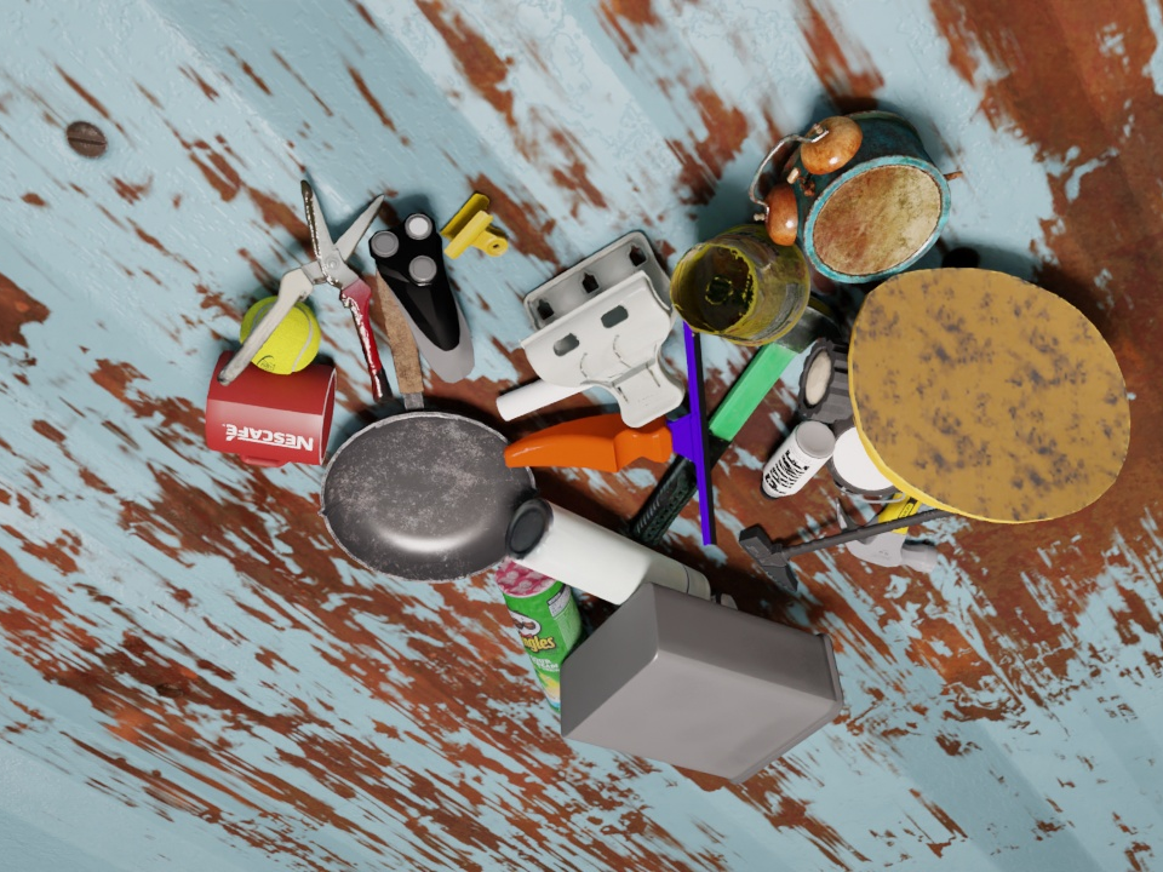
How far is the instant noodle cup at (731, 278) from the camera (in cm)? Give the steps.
Opposite edges: (670, 285), (810, 285)
Real size across the view ~ 10.9 cm
Size in the image = 810 - 670 = 140 px
Focal length ~ 1110 px
Depth = focal length * real size / size in the image = 1110 * 10.9 / 140 = 86.4 cm
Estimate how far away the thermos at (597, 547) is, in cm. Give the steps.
Opposite edges: (515, 512), (710, 598)
Real size across the view ~ 21.2 cm
Size in the image = sqrt((710 - 515)**2 + (598 - 512)**2) = 213 px
Depth = focal length * real size / size in the image = 1110 * 21.2 / 213 = 110.5 cm
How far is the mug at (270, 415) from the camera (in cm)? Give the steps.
Opposite edges: (205, 409), (333, 409)
Real size across the view ~ 11.4 cm
Size in the image = 333 - 205 = 128 px
Depth = focal length * real size / size in the image = 1110 * 11.4 / 128 = 98.9 cm
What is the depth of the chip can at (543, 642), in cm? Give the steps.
Opposite edges: (499, 565), (559, 708)
Real size across the view ~ 16.7 cm
Size in the image = sqrt((559 - 499)**2 + (708 - 565)**2) = 155 px
Depth = focal length * real size / size in the image = 1110 * 16.7 / 155 = 119.6 cm
